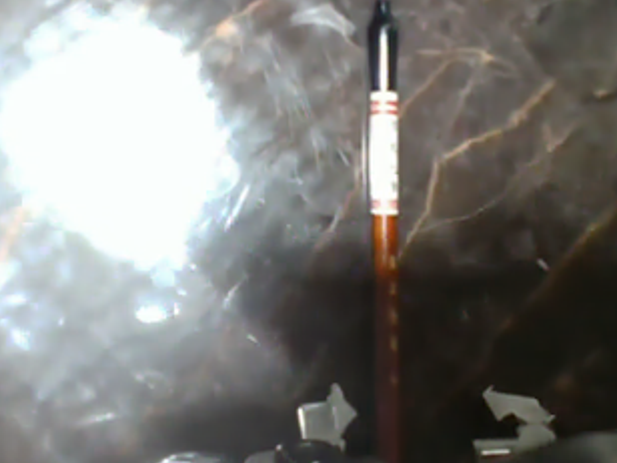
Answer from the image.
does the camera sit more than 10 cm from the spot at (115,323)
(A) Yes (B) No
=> (A)
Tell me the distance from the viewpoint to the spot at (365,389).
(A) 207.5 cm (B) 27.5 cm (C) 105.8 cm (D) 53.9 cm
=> (B)
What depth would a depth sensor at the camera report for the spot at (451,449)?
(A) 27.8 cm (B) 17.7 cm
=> (A)
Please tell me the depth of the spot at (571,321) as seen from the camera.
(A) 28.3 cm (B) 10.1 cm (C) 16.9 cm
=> (A)
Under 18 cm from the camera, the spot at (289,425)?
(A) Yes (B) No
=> (B)
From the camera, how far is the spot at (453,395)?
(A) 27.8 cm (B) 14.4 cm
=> (A)
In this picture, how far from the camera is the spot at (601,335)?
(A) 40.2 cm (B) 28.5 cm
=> (B)
